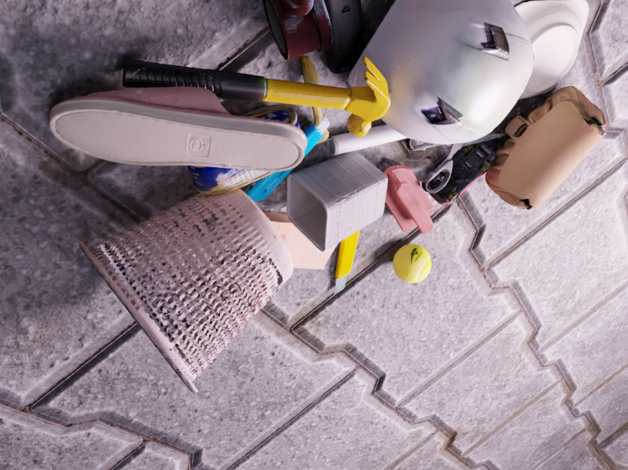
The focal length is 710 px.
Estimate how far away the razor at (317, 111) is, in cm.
90.1
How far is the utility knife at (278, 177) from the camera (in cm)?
92.6
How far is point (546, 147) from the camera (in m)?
1.047
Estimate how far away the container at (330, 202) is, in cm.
97.8
